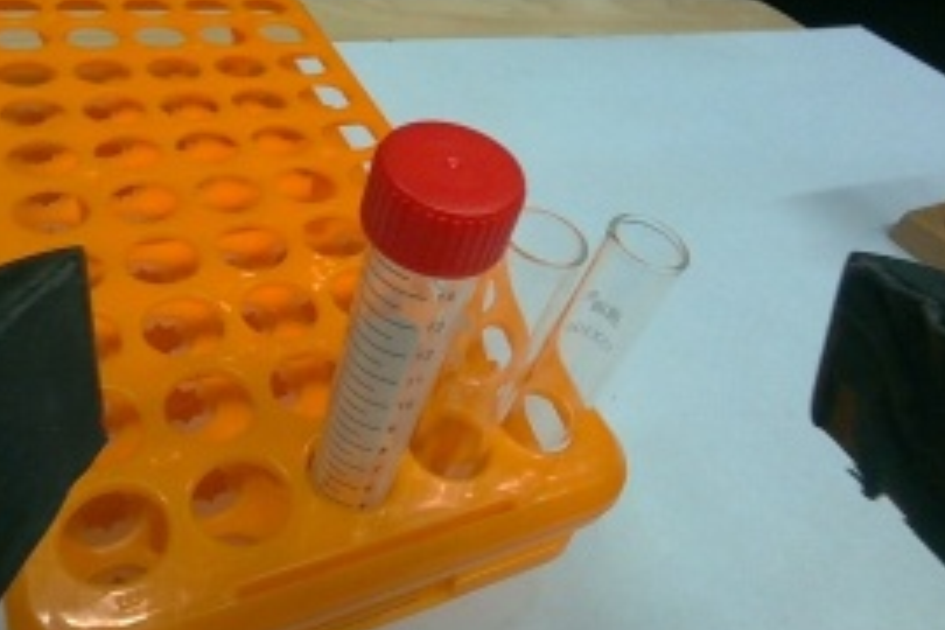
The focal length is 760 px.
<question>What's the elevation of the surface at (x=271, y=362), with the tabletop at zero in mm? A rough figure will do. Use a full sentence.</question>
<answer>The surface at (x=271, y=362) is 47 millimeters above the tabletop.</answer>
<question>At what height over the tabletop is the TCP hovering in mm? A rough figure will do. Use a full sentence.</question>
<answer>The tool tip's height over the tabletop is 102 millimeters.</answer>
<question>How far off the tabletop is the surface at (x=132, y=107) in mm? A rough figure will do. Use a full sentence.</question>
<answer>Relative to the tabletop, the height of the surface at (x=132, y=107) is 45 millimeters.</answer>
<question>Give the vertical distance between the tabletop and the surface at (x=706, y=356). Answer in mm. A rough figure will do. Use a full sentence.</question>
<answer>Relative to the tabletop, the height of the surface at (x=706, y=356) is 0 millimeters.</answer>
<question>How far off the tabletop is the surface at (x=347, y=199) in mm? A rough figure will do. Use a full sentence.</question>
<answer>The surface at (x=347, y=199) is 47 millimeters above the tabletop.</answer>
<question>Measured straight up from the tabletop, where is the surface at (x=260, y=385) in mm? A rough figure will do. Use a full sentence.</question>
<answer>Measured up from the tabletop, the surface at (x=260, y=385) is at 48 millimeters.</answer>
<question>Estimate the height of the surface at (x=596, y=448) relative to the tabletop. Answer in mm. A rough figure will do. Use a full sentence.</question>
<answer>Relative to the tabletop, the height of the surface at (x=596, y=448) is 48 millimeters.</answer>
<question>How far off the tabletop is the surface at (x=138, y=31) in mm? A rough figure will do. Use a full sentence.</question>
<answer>The surface at (x=138, y=31) is 46 millimeters above the tabletop.</answer>
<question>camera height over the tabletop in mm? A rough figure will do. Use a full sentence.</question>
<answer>The lens's height over the tabletop is 179 millimeters.</answer>
